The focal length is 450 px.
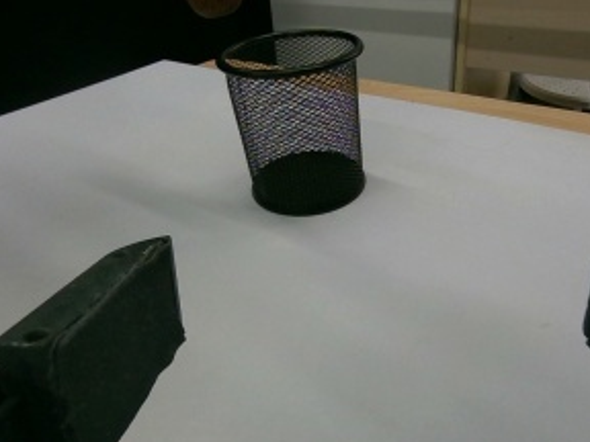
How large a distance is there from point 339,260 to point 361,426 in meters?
0.102

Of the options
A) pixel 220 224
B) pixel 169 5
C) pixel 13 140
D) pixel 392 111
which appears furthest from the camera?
pixel 169 5

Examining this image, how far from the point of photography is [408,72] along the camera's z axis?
1.529 m

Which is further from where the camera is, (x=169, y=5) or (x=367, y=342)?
(x=169, y=5)

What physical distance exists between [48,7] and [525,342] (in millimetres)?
1133

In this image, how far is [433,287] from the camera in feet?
0.748

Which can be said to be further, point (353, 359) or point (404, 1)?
point (404, 1)

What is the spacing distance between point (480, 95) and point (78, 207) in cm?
162.5

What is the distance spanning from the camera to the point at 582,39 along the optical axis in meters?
1.166

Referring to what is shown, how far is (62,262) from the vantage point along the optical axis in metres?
0.292

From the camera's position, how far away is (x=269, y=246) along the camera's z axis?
276 millimetres

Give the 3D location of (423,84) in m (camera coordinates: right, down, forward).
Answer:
(0.449, -0.477, 1.521)

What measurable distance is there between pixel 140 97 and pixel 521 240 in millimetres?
462

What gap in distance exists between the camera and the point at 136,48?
116.6 cm

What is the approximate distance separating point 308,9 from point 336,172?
1563mm

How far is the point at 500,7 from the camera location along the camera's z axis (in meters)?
1.262

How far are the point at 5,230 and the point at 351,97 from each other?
0.845ft

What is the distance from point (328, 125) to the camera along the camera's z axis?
269 millimetres

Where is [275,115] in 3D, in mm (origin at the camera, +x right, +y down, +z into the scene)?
(-11, -61, 262)

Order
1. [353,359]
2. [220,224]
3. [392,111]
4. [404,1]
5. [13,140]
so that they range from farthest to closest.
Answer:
[404,1]
[13,140]
[392,111]
[220,224]
[353,359]

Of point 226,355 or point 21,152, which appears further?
point 21,152

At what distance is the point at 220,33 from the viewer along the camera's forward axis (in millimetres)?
1375

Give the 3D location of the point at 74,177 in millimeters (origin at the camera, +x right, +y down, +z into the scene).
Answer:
(-181, -36, 390)
